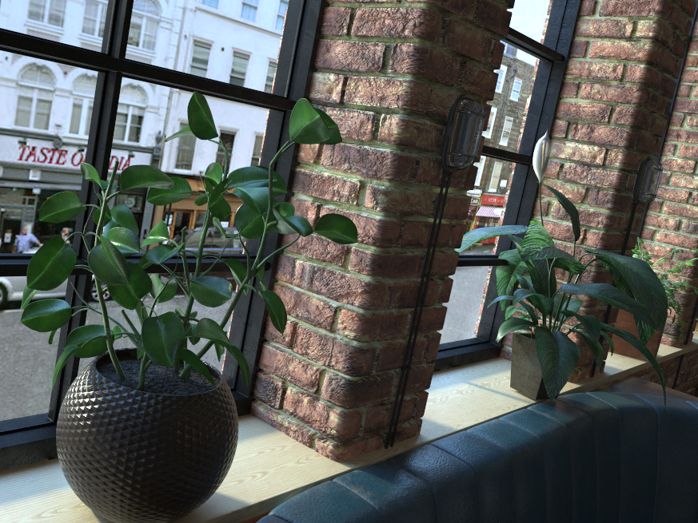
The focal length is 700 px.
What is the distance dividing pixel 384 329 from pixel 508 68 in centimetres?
111

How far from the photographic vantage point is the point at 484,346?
8.04ft

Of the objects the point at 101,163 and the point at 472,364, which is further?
the point at 472,364

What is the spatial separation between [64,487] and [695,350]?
3.37 m

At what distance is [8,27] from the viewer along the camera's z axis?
0.97 metres

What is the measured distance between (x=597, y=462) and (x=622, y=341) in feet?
3.20

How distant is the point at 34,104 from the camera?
1.03 meters

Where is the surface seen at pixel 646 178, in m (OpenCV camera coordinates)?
(0.94, -0.27, 2.36)

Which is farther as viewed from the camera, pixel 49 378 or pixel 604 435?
pixel 604 435

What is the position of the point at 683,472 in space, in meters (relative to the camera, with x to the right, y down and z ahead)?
(1.01, 0.64, 2.31)

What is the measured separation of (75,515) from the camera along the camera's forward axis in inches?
40.7

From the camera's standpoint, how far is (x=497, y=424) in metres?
1.83

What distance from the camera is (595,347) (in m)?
1.99

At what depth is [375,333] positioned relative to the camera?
1.40 m

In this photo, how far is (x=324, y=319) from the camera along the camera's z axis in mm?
1424

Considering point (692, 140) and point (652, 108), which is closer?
point (652, 108)

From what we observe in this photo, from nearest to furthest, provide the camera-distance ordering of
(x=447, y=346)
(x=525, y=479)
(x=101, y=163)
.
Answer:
(x=101, y=163) < (x=525, y=479) < (x=447, y=346)

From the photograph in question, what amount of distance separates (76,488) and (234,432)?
243 mm

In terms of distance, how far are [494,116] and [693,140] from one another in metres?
1.55

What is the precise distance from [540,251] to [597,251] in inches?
8.9

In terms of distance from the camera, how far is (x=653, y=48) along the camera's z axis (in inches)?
87.7

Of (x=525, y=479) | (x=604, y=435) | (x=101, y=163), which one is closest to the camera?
(x=101, y=163)

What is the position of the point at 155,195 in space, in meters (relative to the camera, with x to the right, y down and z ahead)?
(-0.32, -0.11, 1.15)
